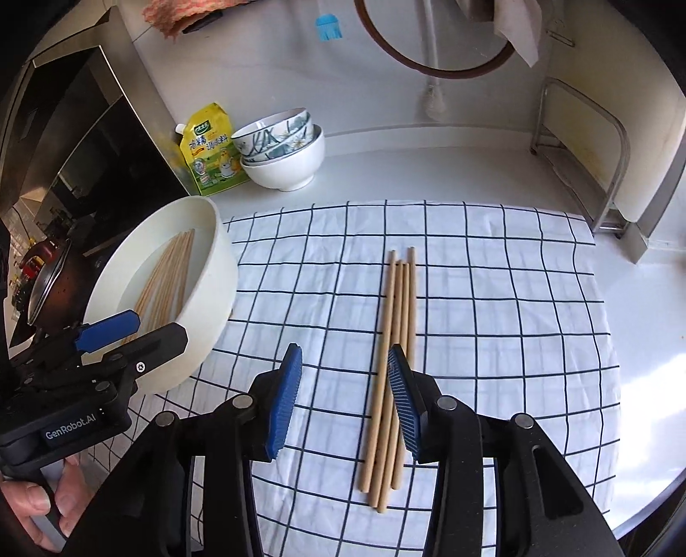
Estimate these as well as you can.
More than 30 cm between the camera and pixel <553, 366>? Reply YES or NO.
NO
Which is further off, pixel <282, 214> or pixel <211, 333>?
pixel <282, 214>
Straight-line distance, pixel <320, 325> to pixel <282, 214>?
17.2 cm
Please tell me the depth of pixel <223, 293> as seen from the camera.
25.6 cm
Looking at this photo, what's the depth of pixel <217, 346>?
26.9 cm
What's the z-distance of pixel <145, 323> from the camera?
28.2 cm
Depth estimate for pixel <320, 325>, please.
25.5 cm
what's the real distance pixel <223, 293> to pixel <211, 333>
4.5 cm
